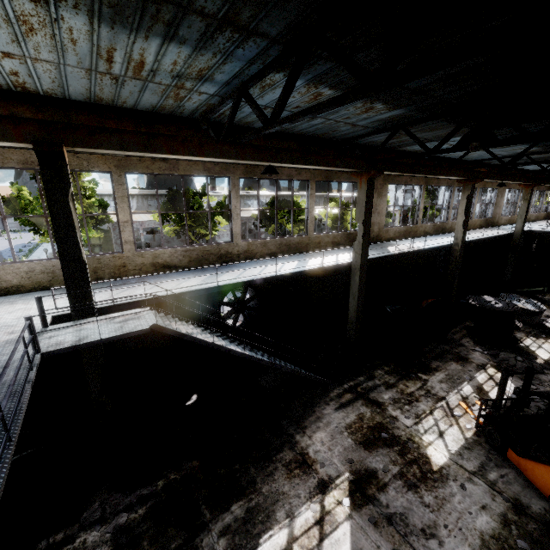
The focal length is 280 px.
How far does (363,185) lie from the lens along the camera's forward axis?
11000mm

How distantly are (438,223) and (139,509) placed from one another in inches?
896

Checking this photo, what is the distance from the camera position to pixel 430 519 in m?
6.00

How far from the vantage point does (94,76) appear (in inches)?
254

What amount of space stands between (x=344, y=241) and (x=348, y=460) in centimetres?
1061

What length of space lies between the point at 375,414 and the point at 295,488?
363cm

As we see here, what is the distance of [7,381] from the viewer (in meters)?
4.23

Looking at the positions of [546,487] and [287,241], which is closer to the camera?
[546,487]

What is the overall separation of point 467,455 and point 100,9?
12468 millimetres

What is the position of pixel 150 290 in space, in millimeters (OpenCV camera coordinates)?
(-3792, 486, 8398)

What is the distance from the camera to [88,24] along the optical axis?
15.2 feet

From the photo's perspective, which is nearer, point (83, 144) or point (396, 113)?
point (83, 144)

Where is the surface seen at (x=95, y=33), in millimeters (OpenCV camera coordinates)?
(-3174, -4285, 4871)

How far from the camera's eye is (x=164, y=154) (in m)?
6.69

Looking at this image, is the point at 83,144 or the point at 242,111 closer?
the point at 83,144

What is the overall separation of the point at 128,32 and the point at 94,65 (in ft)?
5.82

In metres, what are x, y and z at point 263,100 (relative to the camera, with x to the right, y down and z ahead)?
(-0.35, -5.18, 8.19)

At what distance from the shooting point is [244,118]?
978 cm

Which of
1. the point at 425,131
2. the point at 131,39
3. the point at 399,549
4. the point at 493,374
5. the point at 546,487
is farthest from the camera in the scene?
the point at 425,131

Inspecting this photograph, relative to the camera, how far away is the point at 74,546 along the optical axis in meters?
5.57

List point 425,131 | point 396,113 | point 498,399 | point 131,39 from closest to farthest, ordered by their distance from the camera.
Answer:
1. point 131,39
2. point 498,399
3. point 396,113
4. point 425,131

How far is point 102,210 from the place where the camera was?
24391 mm

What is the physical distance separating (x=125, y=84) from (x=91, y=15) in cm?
272
